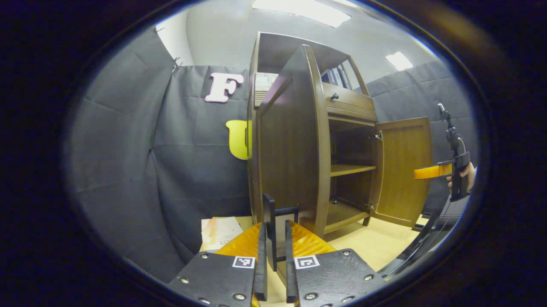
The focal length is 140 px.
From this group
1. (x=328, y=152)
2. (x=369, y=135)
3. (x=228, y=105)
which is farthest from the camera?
(x=228, y=105)

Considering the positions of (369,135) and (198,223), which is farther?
(198,223)

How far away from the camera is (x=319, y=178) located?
0.117 meters

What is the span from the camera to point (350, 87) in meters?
0.631

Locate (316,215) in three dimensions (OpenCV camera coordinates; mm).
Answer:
(42, 66, 116)

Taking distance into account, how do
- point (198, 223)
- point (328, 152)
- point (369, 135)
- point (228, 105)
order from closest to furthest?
point (328, 152) < point (369, 135) < point (198, 223) < point (228, 105)

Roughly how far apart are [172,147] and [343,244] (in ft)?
3.738

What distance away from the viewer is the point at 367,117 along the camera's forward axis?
502mm

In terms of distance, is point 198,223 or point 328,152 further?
point 198,223

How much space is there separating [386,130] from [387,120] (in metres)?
0.898

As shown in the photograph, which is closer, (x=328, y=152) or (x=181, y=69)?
(x=328, y=152)

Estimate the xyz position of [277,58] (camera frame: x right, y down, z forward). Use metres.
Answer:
(0.026, -0.703, 0.659)

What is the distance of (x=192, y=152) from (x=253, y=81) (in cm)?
64.3

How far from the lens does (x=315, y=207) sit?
4.67 inches

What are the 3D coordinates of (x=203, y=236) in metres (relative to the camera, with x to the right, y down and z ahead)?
(-0.273, 0.360, 0.392)

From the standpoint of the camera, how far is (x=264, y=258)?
68 mm

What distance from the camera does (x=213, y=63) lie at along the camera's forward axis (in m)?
0.993

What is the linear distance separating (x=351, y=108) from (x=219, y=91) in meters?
0.914

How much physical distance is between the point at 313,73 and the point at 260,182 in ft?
1.065

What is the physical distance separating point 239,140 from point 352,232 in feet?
3.161

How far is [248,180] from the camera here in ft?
2.984

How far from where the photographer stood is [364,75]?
1.100 m

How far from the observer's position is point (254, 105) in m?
0.383
